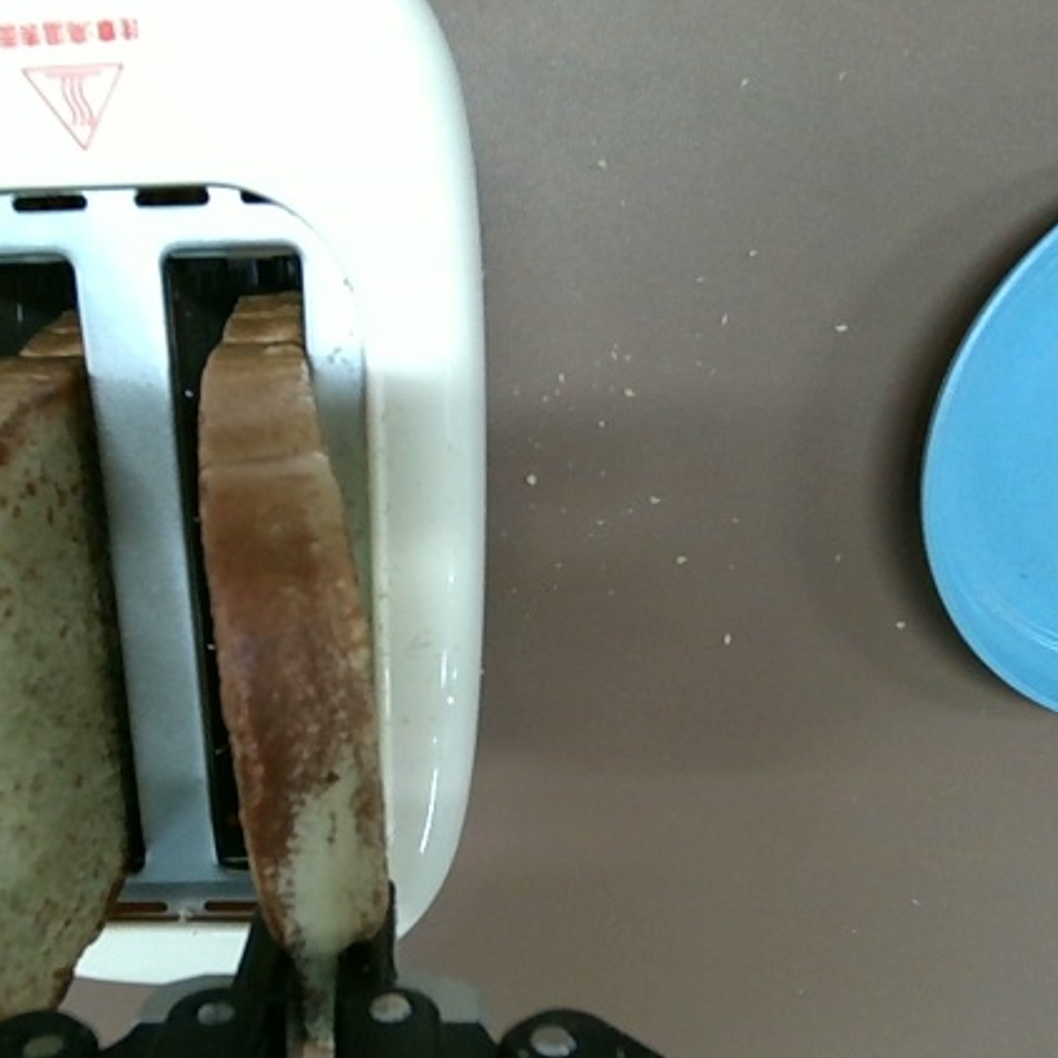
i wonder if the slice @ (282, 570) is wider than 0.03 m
no
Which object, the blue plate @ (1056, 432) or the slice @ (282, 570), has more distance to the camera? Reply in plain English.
Out of the blue plate @ (1056, 432) and the slice @ (282, 570), the one further from the camera is the blue plate.
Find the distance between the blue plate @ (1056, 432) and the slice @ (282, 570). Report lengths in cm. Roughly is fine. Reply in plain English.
The distance from the blue plate @ (1056, 432) to the slice @ (282, 570) is 32 cm.
